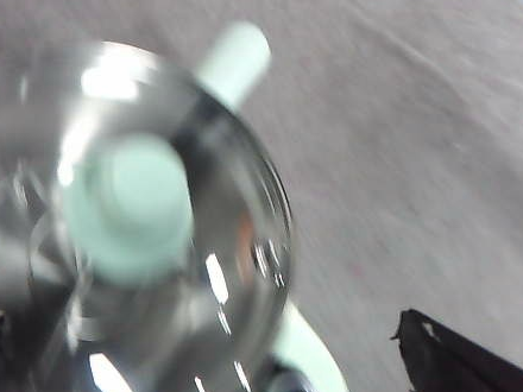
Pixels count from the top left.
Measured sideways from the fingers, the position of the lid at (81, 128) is 0.054 m left.
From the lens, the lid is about 0.233 m away.
